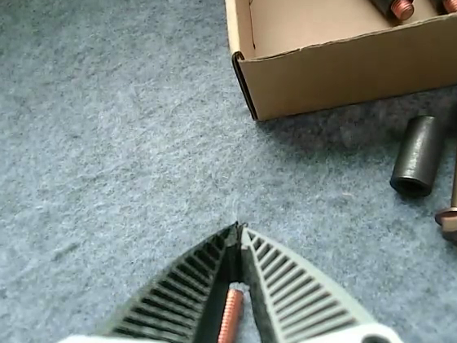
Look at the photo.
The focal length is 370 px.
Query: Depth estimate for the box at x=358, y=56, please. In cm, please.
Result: Depth: 16.4 cm.
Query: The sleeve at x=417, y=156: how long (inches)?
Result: It measures roughly 1.5 in.
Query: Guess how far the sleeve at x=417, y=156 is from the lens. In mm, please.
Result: Close to 163 mm.
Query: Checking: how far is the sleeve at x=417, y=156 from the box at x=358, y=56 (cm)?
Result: They're about 5.1 cm apart.
